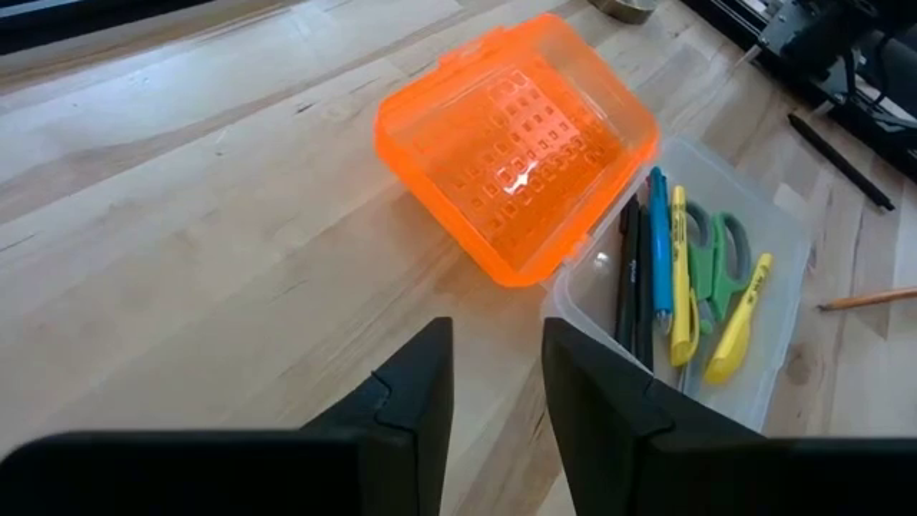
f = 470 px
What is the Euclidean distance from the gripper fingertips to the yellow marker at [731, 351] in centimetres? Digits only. 25.5
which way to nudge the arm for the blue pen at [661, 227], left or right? right
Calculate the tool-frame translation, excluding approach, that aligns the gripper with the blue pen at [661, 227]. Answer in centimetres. right: 13.3 / down: 3.4
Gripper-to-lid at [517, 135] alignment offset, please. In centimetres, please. right: 3.1 / up: 2.7
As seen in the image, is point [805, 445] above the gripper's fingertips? no
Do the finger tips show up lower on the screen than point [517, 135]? yes
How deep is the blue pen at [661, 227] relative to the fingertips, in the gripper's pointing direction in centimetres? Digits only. 22.7
